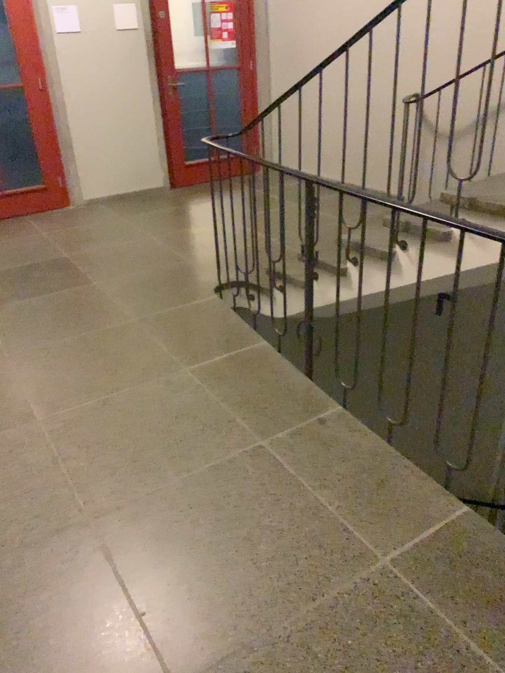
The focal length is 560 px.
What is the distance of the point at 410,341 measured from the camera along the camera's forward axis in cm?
206

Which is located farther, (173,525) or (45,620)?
(173,525)

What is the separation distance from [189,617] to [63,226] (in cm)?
408

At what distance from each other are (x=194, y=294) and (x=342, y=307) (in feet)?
4.12

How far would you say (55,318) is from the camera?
3.29m

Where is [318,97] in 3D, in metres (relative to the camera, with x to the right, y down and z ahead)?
(0.33, -1.14, 2.75)

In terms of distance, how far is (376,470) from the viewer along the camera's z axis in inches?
79.4

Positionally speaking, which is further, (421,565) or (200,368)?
(200,368)

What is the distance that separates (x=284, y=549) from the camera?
1.73m

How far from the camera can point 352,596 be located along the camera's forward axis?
1569mm

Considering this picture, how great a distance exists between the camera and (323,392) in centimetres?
242

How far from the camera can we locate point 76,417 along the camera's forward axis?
239cm

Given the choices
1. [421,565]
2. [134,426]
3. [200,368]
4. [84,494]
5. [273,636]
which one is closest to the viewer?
[273,636]

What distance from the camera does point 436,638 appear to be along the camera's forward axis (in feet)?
4.77

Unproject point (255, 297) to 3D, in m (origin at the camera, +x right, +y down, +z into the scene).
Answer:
(0.02, -0.19, 3.38)

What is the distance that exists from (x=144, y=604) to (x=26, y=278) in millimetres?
2849

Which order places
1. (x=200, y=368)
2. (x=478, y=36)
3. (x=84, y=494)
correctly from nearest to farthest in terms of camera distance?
(x=84, y=494)
(x=200, y=368)
(x=478, y=36)

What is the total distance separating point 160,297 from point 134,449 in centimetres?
146

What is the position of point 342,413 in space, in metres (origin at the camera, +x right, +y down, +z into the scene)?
(0.37, 0.34, 2.31)

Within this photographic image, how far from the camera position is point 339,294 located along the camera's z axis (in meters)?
2.65

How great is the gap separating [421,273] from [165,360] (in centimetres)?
128

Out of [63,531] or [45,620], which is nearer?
[45,620]

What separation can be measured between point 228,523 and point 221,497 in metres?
0.13
